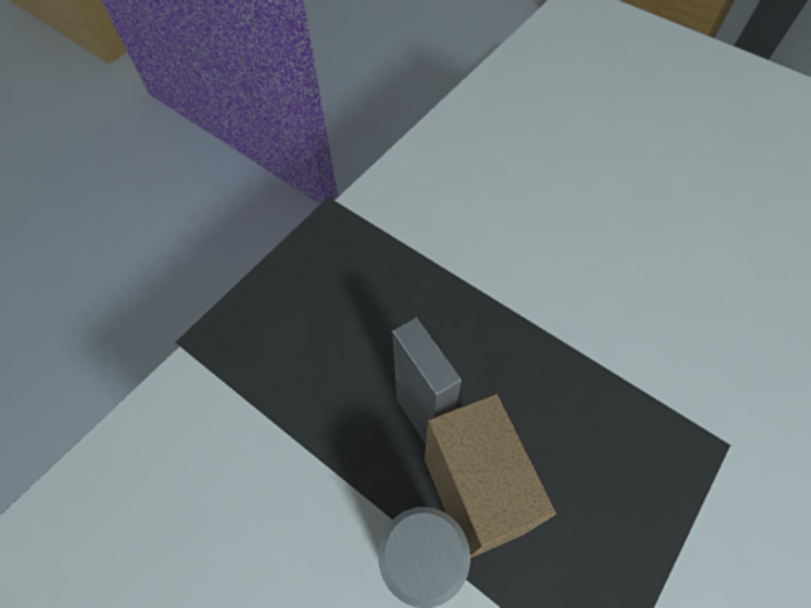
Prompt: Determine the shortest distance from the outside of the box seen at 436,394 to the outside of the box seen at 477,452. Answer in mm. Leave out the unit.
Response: 5

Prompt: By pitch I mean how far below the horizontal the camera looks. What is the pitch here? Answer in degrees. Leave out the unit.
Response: 61

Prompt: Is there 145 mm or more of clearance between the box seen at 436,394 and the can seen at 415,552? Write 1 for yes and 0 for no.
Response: 0

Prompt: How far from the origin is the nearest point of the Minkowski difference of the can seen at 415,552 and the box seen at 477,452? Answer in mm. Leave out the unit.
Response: 8

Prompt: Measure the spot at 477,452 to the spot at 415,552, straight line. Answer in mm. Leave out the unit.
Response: 76

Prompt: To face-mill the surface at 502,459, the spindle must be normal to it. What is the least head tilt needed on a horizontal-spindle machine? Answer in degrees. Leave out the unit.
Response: 90

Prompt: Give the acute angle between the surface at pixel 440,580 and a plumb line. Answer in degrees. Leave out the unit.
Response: 90

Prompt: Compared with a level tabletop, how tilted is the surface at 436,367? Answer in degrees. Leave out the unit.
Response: 0

